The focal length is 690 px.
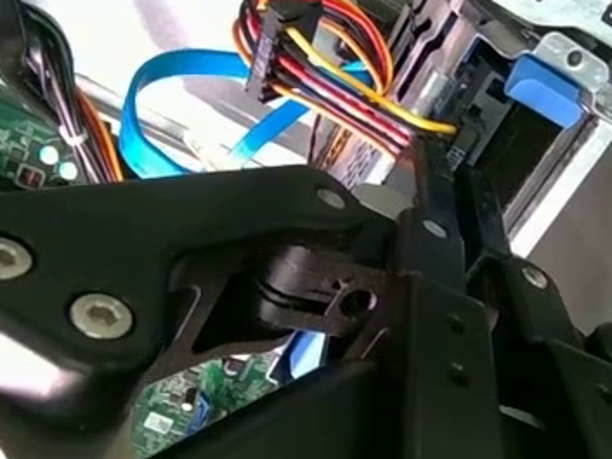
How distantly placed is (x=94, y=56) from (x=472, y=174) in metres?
0.21

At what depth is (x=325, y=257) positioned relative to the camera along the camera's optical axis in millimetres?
112

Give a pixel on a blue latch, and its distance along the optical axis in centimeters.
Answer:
(541, 85), 13.9 centimeters

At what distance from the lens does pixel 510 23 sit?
0.14 m

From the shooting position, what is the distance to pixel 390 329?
97 mm

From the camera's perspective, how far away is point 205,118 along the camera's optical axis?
12.37 inches

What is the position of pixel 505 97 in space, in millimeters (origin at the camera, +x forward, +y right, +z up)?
(151, 45, 30)

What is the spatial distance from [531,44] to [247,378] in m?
0.26

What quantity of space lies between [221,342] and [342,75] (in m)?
0.07

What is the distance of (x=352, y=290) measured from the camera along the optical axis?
115 millimetres

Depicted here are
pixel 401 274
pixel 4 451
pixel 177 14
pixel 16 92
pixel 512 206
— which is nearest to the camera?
pixel 4 451

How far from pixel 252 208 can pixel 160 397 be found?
0.28 metres

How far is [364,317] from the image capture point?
11.7 centimetres

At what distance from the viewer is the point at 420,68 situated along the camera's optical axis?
0.590 ft

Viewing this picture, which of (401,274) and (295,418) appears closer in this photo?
(295,418)

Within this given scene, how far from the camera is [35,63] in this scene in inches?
9.07

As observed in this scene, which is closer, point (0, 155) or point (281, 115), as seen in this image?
point (281, 115)

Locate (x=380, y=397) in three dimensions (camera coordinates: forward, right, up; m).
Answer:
(0.087, 0.010, -0.021)
